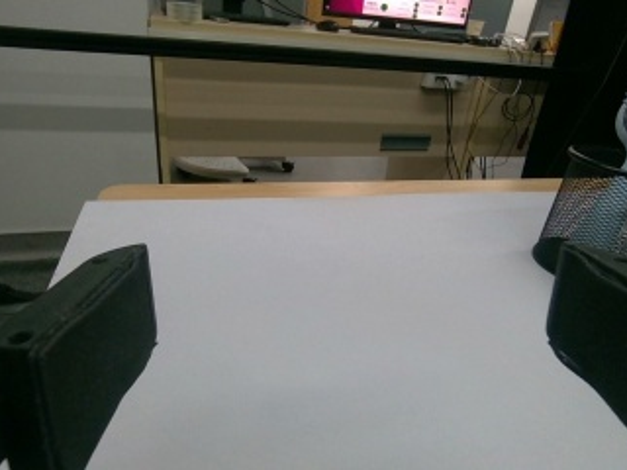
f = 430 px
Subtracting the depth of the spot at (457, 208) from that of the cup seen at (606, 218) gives -14 cm.
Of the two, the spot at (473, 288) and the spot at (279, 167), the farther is the spot at (279, 167).
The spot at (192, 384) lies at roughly 22 cm from the camera.
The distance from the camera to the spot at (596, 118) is 135 cm.
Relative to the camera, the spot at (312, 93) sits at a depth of 146 cm.
